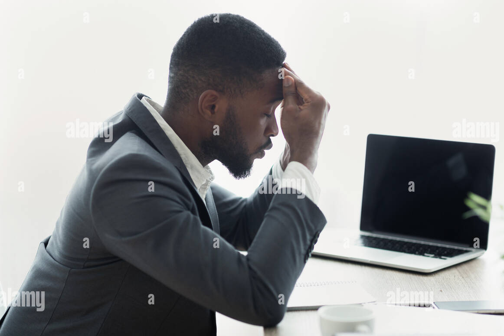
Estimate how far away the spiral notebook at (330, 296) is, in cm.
100.1
